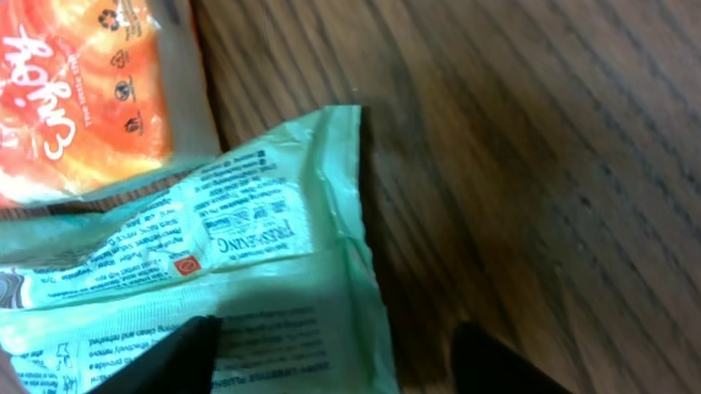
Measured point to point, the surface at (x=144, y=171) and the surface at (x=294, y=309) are 5.0 cm apart.
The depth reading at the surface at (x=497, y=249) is 10.4 cm.
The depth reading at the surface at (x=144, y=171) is 9.6 cm.
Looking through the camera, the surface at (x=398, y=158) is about 10.6 cm away.
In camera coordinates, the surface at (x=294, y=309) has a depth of 9.3 cm.
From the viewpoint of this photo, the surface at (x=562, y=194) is 9.8 cm away.
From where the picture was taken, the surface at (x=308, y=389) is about 9.5 cm away.
